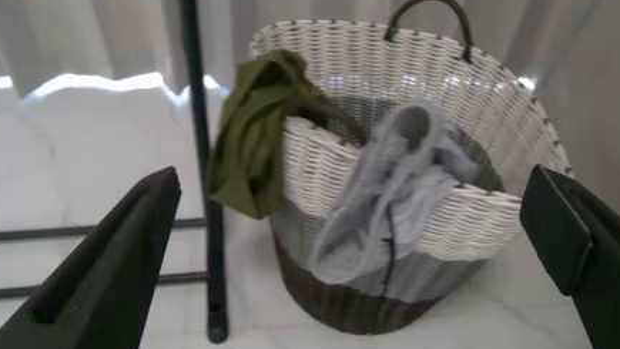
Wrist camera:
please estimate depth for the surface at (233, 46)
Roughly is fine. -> 51 inches
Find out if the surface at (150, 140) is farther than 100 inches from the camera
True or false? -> false
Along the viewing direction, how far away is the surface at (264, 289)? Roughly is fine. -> 37 inches
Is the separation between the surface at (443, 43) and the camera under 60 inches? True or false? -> true
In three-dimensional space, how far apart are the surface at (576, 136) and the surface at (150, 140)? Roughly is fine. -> 43 inches
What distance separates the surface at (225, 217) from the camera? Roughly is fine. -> 41 inches
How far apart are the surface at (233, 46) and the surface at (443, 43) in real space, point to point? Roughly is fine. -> 28 inches
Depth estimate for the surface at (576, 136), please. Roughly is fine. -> 46 inches
